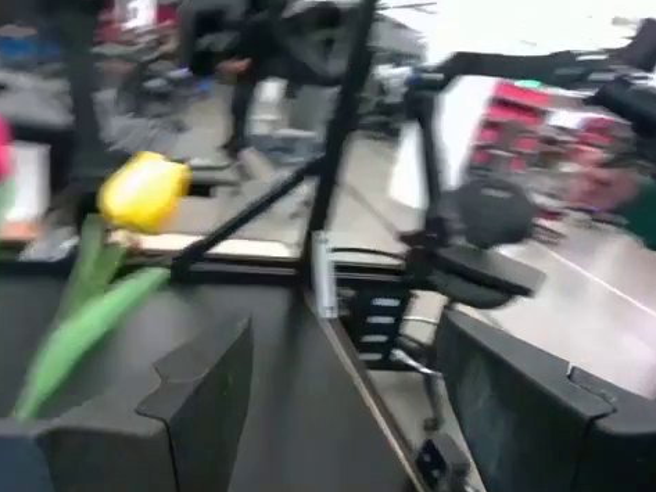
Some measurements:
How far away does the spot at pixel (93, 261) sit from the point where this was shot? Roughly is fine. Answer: 24 cm
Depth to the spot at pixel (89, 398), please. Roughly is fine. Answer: 46 cm
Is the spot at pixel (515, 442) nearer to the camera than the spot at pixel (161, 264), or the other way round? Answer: the spot at pixel (515, 442)
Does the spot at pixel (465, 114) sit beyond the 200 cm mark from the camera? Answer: yes
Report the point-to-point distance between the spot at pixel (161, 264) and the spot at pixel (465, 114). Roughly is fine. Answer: 361 cm
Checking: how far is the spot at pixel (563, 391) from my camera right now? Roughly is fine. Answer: 7 cm
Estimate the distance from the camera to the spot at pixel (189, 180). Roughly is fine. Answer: 110 cm
